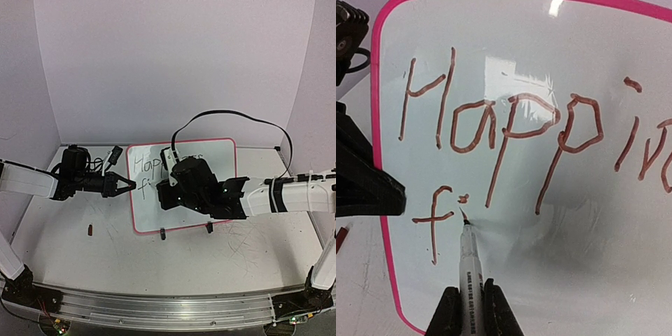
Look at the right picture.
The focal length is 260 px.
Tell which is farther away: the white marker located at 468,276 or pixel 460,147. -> pixel 460,147
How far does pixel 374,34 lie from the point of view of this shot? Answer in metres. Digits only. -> 0.114
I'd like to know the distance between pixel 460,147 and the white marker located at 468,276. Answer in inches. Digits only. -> 2.5
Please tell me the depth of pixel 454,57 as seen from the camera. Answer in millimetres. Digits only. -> 111
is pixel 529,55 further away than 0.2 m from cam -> nope
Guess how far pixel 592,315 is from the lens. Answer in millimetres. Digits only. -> 145
